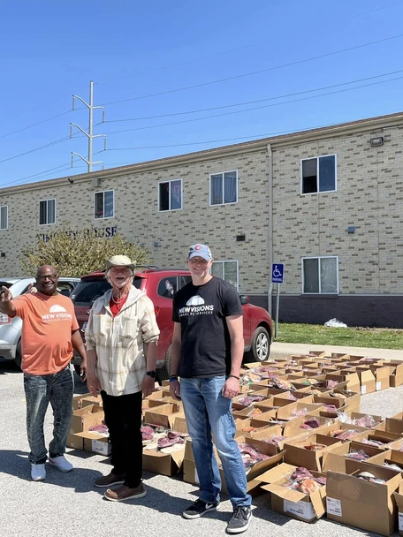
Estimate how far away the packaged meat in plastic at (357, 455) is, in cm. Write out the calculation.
Edges: (347, 452), (369, 457)
Real span ≈ 18.7 cm
Span in pixels = sqrt((369 - 347)^2 + (457 - 452)^2) = 23 px
Focal length ≈ 550 px
Depth = focal length * real span / span in pixels = 550 * 18.7 / 23 = 447.2 cm
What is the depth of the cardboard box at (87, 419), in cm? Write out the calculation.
Edges: (70, 427), (103, 415)
Real span ≈ 35.9 cm
Span in pixels = sqrt((103 - 70)^2 + (427 - 415)^2) = 35 px
Depth = focal length * real span / span in pixels = 550 * 35.9 / 35 = 564.1 cm
